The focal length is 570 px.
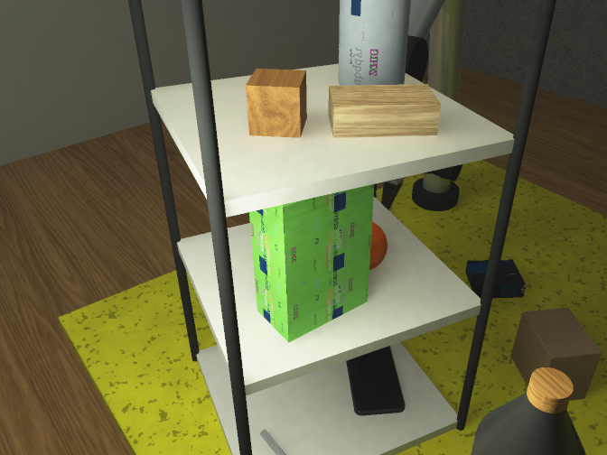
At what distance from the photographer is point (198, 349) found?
848 millimetres

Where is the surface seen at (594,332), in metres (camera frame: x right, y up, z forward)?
(0.467, -0.169, 0.882)

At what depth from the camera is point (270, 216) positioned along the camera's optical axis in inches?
20.41

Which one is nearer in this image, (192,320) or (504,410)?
(504,410)

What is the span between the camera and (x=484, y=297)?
61.5 cm

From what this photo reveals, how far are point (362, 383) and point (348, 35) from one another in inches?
18.13

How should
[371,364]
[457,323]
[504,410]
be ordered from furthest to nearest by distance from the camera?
[457,323], [371,364], [504,410]

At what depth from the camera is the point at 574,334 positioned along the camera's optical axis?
2.470 ft

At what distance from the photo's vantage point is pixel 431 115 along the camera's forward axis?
0.510 metres

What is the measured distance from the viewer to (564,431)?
1.352 feet

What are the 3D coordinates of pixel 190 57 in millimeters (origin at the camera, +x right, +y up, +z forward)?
(-71, 107, 361)

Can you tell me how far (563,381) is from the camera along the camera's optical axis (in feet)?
1.339

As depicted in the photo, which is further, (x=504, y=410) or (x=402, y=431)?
(x=402, y=431)

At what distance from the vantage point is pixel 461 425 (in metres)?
0.733

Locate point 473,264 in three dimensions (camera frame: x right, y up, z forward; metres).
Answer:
(0.303, -0.067, 0.992)

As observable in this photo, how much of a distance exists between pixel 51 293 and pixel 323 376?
4.803ft

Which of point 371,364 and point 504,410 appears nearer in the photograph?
point 504,410

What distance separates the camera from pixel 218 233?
432 millimetres

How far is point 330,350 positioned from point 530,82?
31.6 centimetres

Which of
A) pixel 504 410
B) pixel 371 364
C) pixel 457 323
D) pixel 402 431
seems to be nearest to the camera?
pixel 504 410

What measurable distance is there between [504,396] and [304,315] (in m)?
0.378

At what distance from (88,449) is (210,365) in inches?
32.64

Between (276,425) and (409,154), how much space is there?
1.397 ft
